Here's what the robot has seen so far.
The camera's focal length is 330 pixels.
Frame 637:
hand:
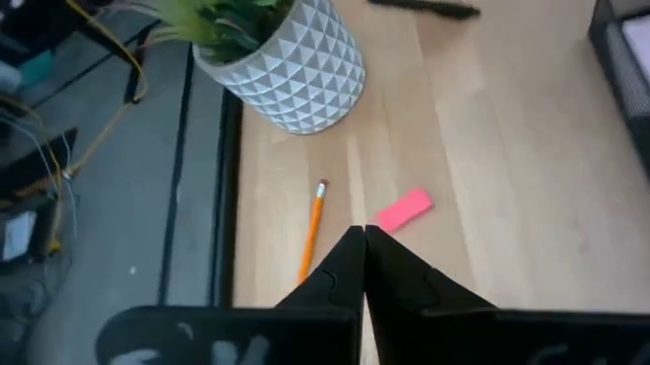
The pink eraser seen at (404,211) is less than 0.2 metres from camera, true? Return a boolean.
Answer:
false
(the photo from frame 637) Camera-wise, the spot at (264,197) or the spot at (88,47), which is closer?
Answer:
spot at (264,197)
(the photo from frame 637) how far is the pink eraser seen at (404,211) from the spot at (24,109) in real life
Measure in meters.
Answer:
4.65
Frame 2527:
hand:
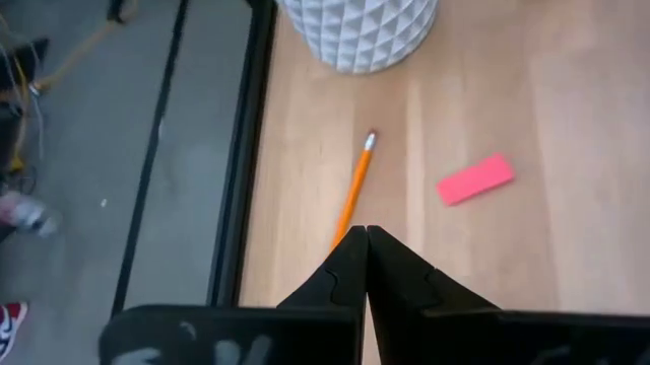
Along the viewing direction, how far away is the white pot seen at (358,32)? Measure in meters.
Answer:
0.25
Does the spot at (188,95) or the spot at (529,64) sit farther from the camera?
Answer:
spot at (188,95)
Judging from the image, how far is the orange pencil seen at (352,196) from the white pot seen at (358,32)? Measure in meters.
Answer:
0.13
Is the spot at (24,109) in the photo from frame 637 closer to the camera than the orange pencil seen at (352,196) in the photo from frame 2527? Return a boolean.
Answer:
false
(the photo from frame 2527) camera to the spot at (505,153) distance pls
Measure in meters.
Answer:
0.24
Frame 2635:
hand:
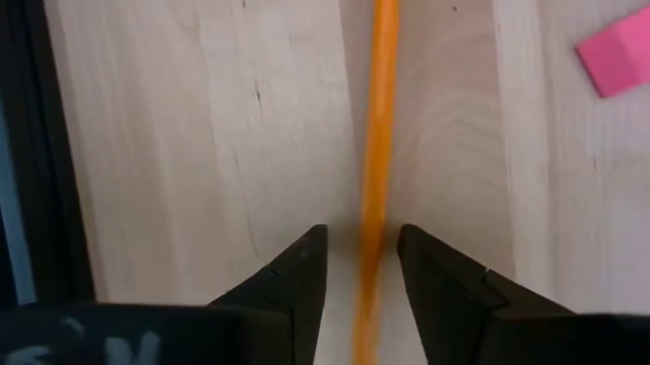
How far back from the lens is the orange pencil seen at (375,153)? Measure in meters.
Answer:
0.10
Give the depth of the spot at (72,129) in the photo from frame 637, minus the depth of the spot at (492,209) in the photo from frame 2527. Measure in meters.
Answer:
2.49
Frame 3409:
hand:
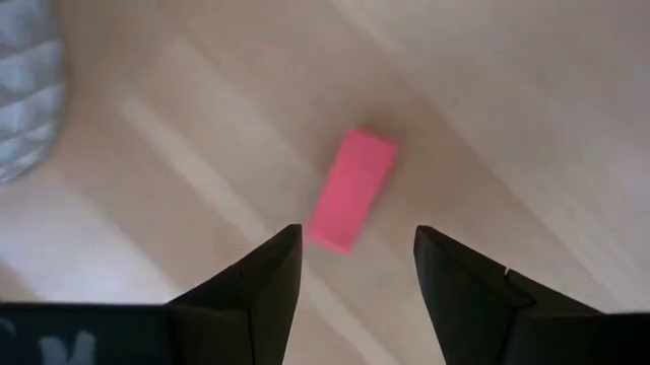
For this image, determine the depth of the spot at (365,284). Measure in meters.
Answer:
0.14
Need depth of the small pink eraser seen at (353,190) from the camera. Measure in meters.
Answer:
0.13
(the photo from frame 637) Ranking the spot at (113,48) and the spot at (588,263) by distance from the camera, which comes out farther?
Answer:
spot at (113,48)
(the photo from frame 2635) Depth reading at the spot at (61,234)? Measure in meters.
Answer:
0.10
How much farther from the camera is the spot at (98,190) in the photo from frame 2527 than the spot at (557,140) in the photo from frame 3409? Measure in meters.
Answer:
1.36
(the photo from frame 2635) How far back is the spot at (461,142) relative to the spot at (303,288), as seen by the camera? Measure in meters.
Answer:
0.03
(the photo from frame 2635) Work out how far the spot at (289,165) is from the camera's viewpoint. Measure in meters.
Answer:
0.10
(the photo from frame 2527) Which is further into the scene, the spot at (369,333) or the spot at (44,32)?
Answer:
spot at (44,32)
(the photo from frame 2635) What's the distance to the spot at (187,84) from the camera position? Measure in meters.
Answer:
0.10
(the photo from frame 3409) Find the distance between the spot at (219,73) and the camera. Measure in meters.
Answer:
0.13
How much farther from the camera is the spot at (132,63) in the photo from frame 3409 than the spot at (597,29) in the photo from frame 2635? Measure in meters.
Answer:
0.05
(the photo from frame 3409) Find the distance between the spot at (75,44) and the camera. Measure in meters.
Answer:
0.14
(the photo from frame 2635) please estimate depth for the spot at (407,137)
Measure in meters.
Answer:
0.10
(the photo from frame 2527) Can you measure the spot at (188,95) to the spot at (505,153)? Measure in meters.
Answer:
1.42
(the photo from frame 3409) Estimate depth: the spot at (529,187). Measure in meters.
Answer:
0.12
